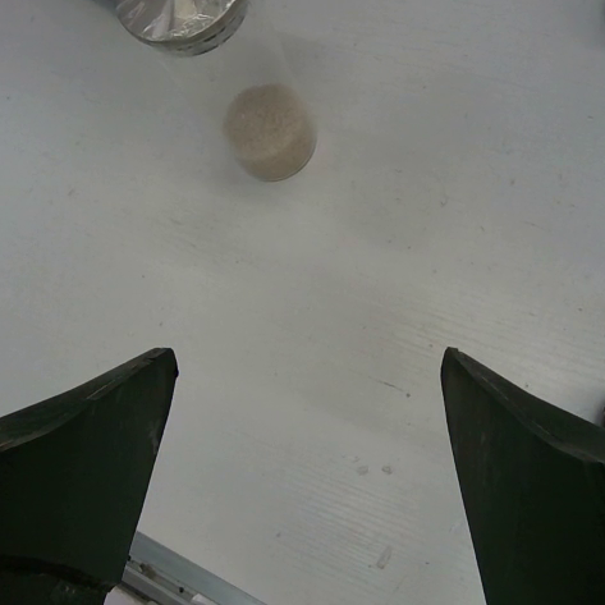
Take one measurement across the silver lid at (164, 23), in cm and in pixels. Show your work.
Actual size ≈ 5.7 cm
Edge pixels: (122, 23), (241, 23)
Size in pixels = 241 − 122 = 119 px
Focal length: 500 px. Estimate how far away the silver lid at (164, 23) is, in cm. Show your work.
Distance = focal length × actual size / size in pixels = 500 × 5.7 / 119 = 23.9 cm
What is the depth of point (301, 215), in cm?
36.3
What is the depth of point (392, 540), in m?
0.304
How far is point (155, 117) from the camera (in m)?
0.408
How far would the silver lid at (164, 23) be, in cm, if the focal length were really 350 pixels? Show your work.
Distance = focal length × actual size / size in pixels = 350 × 5.7 / 119 = 16.8 cm
